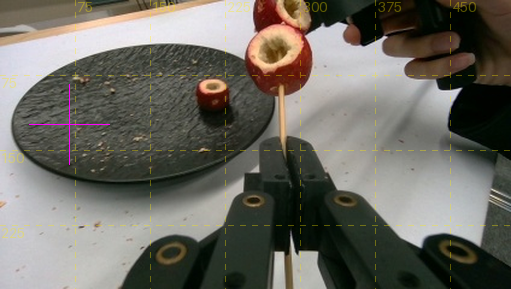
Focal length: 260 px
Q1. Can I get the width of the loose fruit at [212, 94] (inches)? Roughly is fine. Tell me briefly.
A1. Roughly 1 inch.

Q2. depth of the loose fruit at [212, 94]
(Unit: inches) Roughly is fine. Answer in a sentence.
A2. The loose fruit at [212, 94] sits about 9 inches away.

